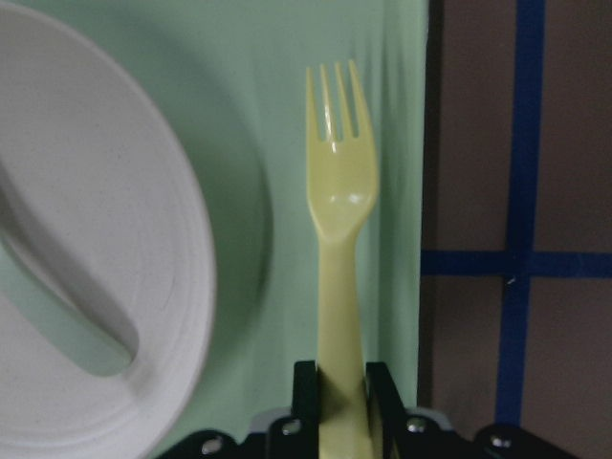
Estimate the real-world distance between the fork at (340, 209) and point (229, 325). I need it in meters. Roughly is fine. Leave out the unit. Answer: 0.08
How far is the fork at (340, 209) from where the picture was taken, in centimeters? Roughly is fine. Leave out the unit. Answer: 17
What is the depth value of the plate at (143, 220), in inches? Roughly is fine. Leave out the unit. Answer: 8
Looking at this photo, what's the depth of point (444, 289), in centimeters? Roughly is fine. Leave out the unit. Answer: 19
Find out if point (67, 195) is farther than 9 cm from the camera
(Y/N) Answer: Y
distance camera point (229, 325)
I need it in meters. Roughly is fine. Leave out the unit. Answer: 0.20
